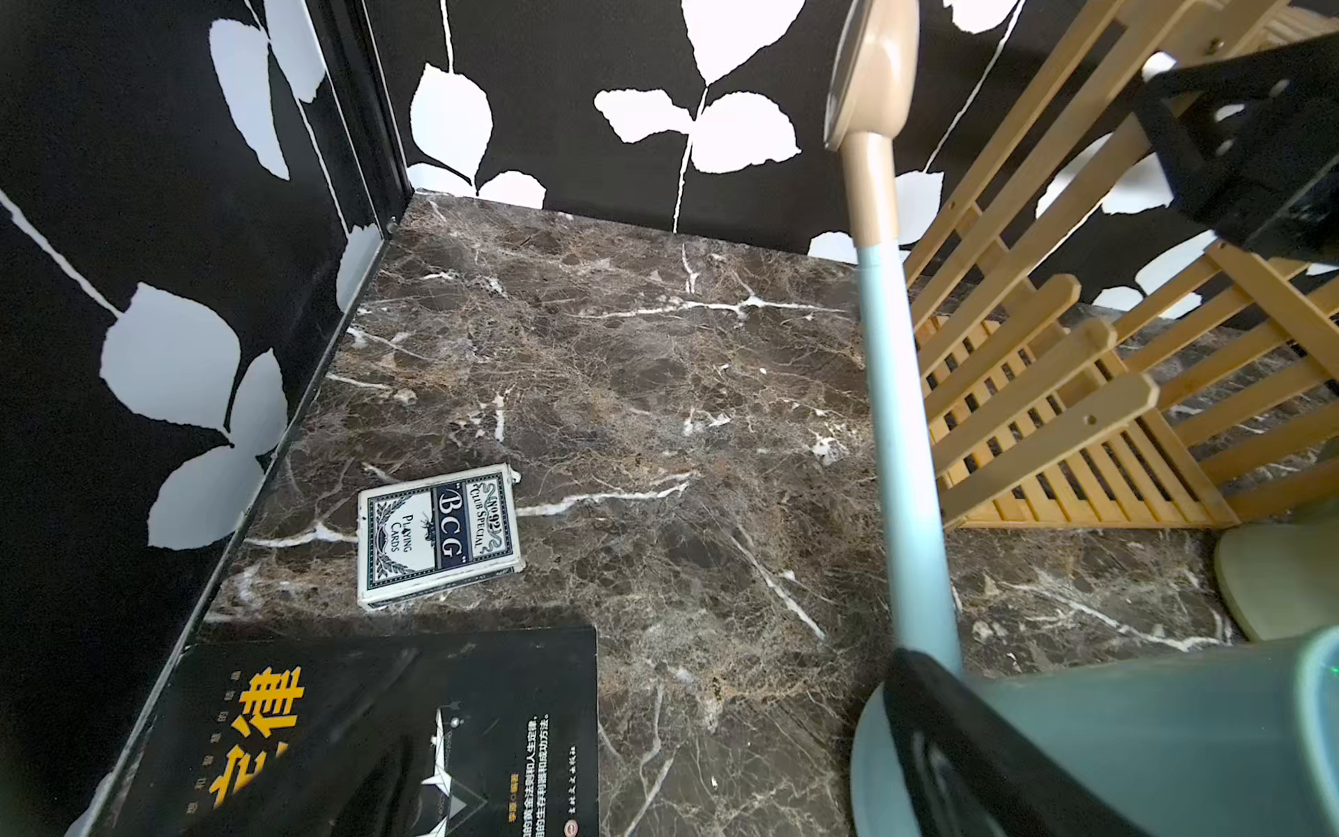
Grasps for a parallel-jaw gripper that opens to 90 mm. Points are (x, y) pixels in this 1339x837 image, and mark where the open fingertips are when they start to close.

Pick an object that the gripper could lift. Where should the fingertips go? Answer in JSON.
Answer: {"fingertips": [[400, 479], [414, 624]]}

